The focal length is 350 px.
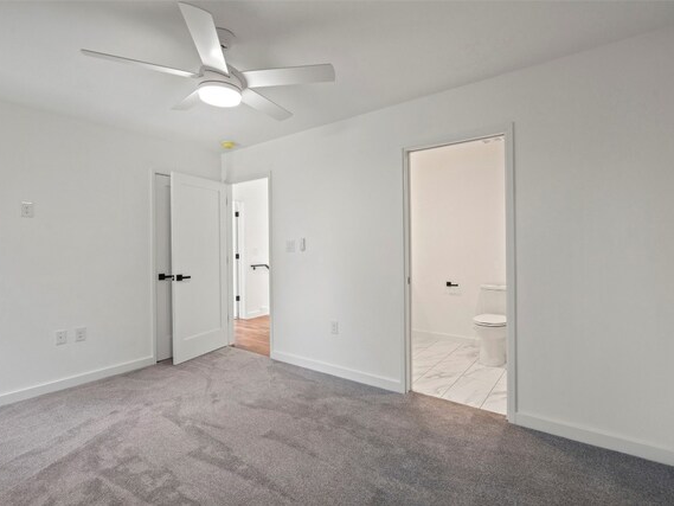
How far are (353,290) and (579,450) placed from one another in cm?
190

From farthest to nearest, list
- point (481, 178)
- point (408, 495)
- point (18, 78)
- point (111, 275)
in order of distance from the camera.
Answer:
point (481, 178) → point (111, 275) → point (18, 78) → point (408, 495)

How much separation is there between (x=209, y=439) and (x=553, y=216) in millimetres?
2654

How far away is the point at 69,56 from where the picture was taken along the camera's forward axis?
2.08 m

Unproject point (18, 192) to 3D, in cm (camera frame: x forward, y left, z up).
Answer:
(277, 263, 50)

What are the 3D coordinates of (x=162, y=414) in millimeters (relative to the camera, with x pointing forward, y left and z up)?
(2541, 1295, -1196)

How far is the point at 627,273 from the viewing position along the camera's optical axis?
6.93ft

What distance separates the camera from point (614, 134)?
214 centimetres

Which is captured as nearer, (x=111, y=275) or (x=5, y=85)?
(x=5, y=85)

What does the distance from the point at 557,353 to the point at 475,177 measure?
8.36 ft

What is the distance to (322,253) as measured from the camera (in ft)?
11.3

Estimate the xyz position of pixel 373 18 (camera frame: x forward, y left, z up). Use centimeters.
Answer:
(182, -19, 122)

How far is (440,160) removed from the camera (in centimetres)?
457

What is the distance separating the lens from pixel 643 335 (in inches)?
81.8

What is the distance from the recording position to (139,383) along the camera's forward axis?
10.3 feet

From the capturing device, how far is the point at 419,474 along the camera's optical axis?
1908 millimetres

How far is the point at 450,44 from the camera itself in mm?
2088

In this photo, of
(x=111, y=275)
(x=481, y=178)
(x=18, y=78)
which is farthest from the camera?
(x=481, y=178)

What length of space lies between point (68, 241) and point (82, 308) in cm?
63

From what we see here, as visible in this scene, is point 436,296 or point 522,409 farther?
point 436,296

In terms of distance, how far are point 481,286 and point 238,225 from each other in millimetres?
3901

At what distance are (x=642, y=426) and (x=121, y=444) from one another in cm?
312

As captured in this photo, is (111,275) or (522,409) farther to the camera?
(111,275)
